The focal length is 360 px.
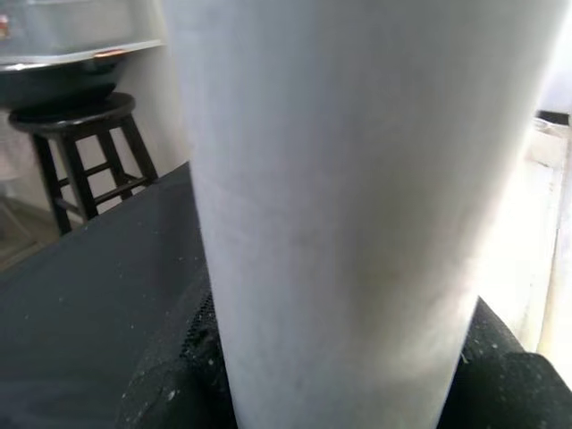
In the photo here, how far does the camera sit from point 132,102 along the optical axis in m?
0.86

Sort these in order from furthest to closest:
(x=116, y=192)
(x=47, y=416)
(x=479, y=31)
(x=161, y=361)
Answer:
(x=116, y=192)
(x=47, y=416)
(x=161, y=361)
(x=479, y=31)

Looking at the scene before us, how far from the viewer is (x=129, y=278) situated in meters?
0.25

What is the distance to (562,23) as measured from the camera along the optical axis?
42mm

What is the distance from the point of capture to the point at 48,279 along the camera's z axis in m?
0.26

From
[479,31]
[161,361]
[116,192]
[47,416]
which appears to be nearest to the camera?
[479,31]

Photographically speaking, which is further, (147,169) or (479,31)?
(147,169)

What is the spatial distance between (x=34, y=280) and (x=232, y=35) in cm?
28.6

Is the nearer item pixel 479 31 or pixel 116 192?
pixel 479 31

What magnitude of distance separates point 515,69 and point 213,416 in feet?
0.22

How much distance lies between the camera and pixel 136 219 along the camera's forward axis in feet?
1.03

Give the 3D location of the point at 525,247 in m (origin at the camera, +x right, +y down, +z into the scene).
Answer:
(0.152, 0.023, 0.226)

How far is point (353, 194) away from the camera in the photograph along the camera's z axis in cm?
4.5

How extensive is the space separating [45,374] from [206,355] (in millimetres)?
192

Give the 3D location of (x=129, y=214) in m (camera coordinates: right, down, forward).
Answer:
(-0.138, 0.003, 0.320)

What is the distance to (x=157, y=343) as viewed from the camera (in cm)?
6.2

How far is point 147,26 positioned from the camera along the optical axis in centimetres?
81.3

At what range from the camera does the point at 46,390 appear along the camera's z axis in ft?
0.62

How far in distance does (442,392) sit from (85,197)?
2.934 ft

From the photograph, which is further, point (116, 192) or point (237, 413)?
point (116, 192)

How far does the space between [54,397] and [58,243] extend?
14.1 cm

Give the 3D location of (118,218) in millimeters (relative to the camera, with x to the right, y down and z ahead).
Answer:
(-146, 7, 316)

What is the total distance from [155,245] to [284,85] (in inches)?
10.39
